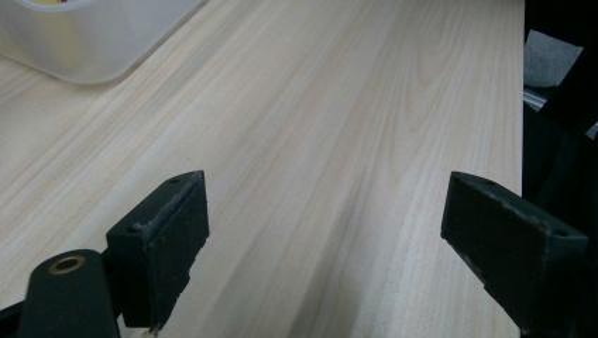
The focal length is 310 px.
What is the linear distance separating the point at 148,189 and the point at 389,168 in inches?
4.82

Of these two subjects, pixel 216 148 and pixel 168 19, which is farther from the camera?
pixel 168 19

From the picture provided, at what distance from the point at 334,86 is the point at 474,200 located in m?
0.130

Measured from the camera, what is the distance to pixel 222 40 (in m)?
0.201

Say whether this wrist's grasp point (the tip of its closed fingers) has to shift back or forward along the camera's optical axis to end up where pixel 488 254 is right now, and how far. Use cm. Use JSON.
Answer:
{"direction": "back", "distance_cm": 3.6}

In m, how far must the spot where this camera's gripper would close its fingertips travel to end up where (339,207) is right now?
0.040

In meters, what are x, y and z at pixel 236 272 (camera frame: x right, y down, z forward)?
(-0.026, 0.043, 0.128)

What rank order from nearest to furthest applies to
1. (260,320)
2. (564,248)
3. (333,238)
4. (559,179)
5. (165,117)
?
(564,248)
(260,320)
(333,238)
(165,117)
(559,179)

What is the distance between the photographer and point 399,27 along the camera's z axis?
23.8 centimetres

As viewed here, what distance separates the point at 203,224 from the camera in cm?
8.5

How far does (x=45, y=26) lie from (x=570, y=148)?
1.310ft

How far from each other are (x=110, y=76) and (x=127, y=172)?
5.6 cm

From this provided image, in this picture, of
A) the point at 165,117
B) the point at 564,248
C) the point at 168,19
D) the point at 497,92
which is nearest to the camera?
the point at 564,248

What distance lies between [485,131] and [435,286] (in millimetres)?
111

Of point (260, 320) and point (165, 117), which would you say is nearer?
point (260, 320)

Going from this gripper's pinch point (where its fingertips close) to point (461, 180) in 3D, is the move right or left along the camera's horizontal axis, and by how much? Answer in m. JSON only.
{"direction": "right", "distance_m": 0.036}

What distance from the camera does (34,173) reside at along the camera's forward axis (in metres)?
0.137

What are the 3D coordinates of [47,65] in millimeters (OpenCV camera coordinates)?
(-123, -51, 148)

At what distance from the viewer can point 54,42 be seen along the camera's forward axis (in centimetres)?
13.1

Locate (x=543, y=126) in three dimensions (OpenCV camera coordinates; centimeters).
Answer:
(24.4, -4.3, 30.3)

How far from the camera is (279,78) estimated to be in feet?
0.624

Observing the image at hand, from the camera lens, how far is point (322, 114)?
180 millimetres

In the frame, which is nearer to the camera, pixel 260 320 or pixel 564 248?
pixel 564 248

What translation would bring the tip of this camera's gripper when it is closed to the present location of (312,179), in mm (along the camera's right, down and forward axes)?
(-3, -2, 43)

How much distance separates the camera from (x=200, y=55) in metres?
0.190

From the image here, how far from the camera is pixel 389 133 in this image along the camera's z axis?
180mm

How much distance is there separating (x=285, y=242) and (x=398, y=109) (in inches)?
4.41
